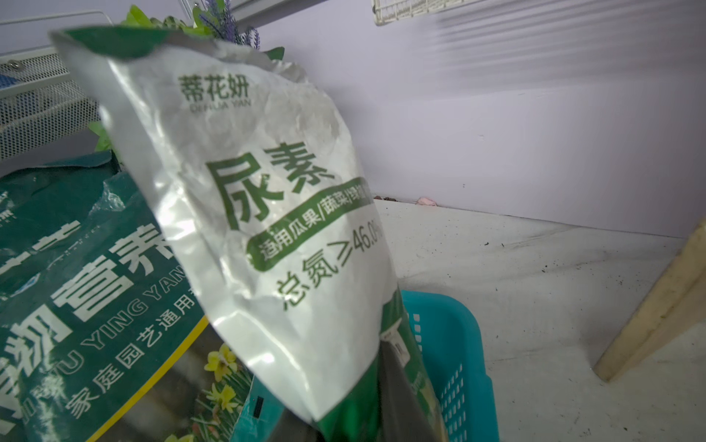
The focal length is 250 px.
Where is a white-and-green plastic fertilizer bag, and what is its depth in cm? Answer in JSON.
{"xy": [234, 143], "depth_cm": 7.0}
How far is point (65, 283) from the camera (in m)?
0.162
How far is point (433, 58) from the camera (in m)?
0.352
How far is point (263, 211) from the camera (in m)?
0.070
